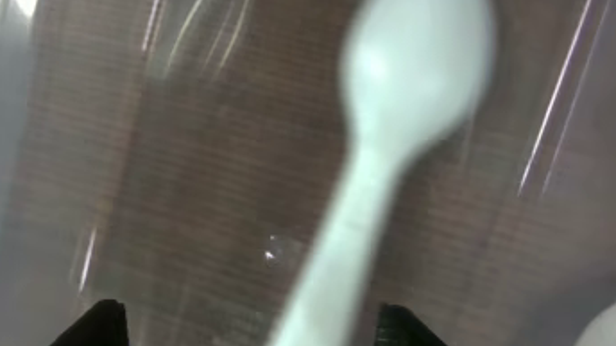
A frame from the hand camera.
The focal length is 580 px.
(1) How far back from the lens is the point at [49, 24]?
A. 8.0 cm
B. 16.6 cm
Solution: B.
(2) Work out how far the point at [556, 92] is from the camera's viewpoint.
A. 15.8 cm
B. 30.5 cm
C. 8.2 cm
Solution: A.
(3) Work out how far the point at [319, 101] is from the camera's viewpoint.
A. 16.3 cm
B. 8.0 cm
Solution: A.
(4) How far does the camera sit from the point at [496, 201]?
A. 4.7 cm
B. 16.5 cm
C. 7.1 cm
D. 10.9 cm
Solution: B.
